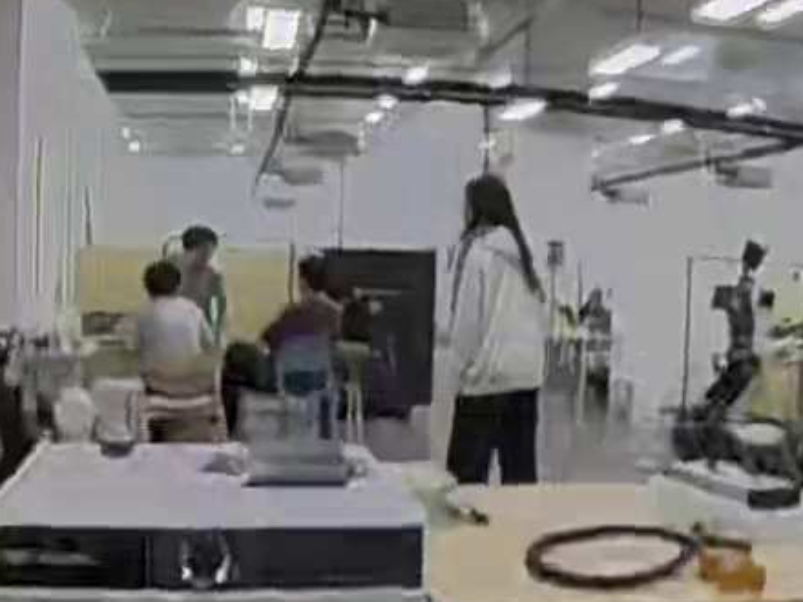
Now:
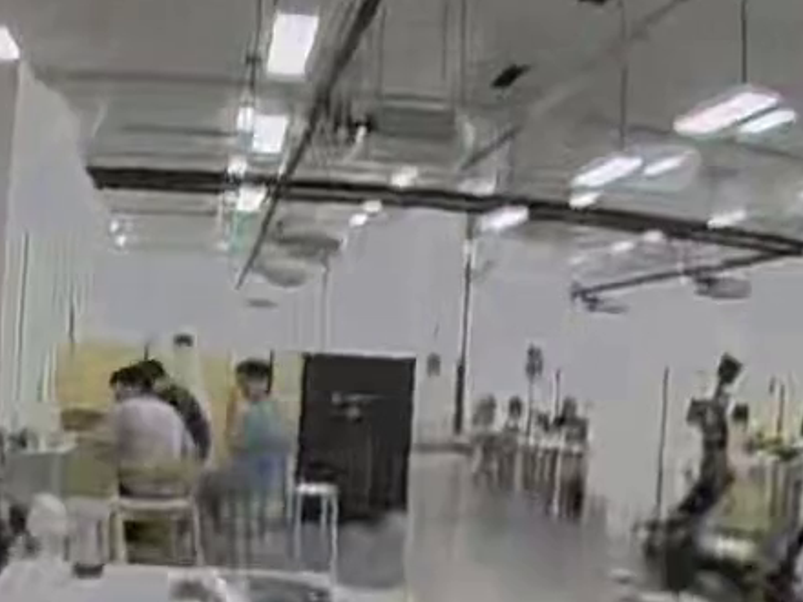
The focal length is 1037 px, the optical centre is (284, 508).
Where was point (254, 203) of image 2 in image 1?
[267, 102]
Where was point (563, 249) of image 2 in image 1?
[581, 140]
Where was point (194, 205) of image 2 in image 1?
[206, 106]
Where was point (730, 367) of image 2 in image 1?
[755, 253]
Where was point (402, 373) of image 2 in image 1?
[422, 266]
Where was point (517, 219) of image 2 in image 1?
[535, 111]
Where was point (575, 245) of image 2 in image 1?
[594, 137]
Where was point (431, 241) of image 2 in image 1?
[448, 135]
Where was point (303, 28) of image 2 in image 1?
out of view
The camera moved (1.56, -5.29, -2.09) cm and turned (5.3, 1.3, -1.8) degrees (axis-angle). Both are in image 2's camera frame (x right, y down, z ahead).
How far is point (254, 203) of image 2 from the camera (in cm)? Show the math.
In image 1: (267, 102)
Lens distortion: too large to triangulate
Depth ≈ 817.5 cm
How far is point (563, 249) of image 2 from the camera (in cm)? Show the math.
In image 1: (581, 140)
Lens distortion: too large to triangulate
Depth ≈ 790.5 cm
